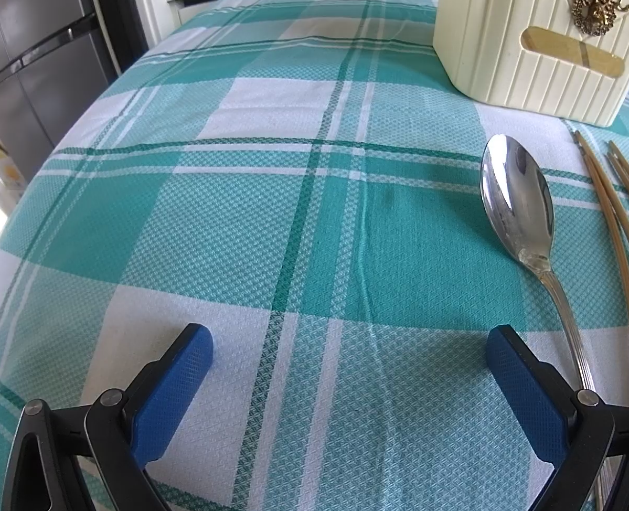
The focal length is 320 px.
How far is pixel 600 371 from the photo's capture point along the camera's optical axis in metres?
0.088

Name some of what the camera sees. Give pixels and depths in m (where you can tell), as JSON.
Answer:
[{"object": "tablecloth", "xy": [246, 215], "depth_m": 0.147}, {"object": "grey refrigerator", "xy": [20, 46]}]

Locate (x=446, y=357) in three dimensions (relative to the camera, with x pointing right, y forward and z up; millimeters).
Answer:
(46, 104, -37)

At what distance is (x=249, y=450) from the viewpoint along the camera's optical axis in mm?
93

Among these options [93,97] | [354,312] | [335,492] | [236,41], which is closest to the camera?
[335,492]

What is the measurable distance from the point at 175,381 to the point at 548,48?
0.855 ft

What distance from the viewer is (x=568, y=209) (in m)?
0.133

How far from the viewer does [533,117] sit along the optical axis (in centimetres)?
17.8

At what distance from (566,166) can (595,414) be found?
163 mm

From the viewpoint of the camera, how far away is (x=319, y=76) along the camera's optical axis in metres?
0.214

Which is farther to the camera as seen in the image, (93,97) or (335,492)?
(93,97)

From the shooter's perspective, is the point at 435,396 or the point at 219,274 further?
the point at 219,274

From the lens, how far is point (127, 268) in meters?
0.136

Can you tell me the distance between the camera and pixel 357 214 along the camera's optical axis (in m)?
0.141

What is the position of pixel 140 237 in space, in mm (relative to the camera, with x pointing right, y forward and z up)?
(-87, 145, 8)

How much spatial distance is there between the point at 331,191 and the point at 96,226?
134mm

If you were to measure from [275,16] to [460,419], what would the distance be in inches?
17.00

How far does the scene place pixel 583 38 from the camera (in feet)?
0.388
